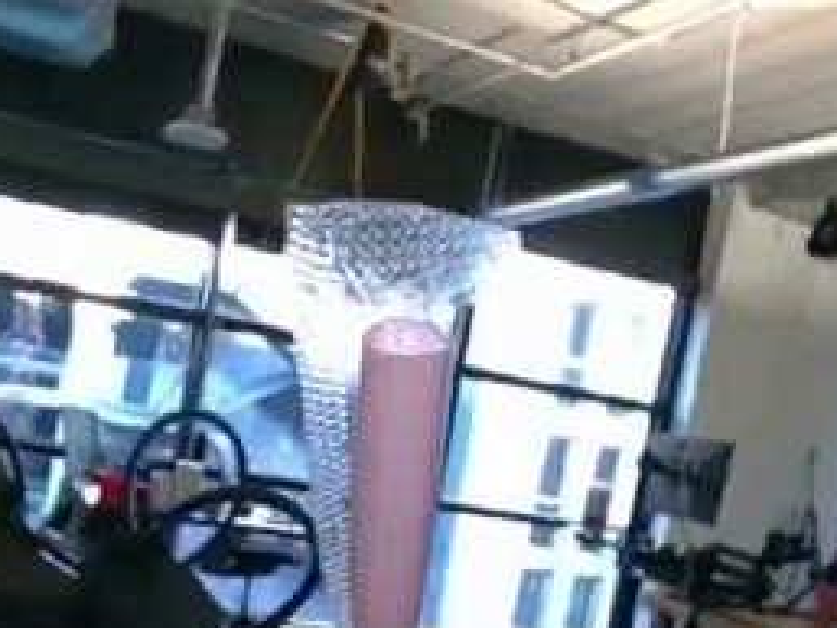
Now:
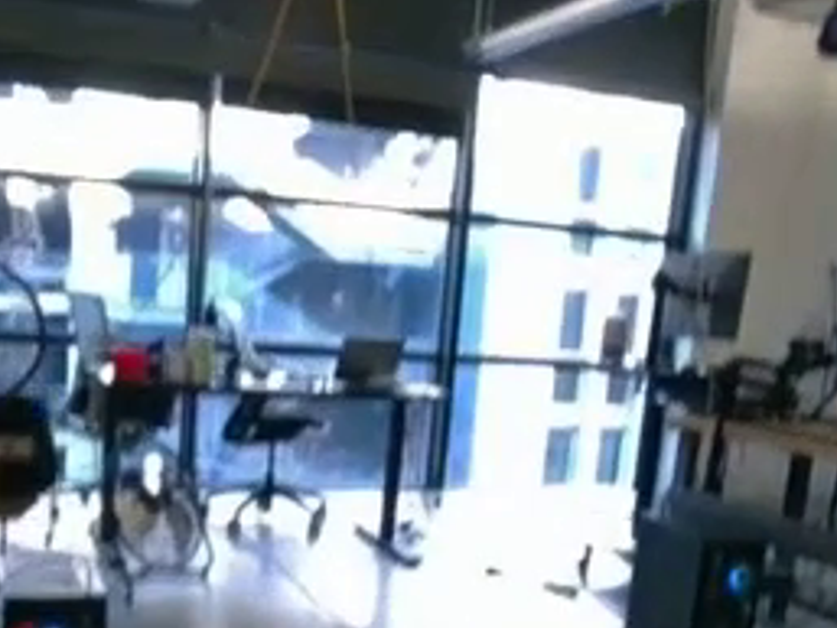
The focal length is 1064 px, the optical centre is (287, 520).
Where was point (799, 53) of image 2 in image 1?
[789, 248]
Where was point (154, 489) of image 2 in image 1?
hidden
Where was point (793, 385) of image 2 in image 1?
[768, 576]
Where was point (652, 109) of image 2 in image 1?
[647, 287]
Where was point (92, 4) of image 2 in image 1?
[117, 137]
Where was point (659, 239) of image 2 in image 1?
[645, 408]
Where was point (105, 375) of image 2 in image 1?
[90, 496]
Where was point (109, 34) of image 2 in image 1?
[130, 165]
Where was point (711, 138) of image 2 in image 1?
[701, 318]
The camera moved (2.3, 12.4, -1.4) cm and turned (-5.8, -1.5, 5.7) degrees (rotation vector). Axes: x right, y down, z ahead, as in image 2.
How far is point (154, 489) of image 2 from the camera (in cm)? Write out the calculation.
In image 1: hidden, so can't triangulate
Depth ~ 422.6 cm
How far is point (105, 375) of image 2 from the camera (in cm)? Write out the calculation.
In image 1: (90, 496)
Lens distortion: small
Corrected for the turn = (90, 496) rotated by (5.8, 1.5, -5.7) degrees = (111, 407)
Shift in y = 407 - 375 = 32 px
Pixels from centre = 407 - 520 = -113 px
Depth = (focal length * move down - pixels from centre * move ahead) / shift = (1064 * 12.4 - (-113) * (-1.4)) / 32 = (13193.6 - 158.2) / 32 = 13035.4 / 32 = 407.4 cm
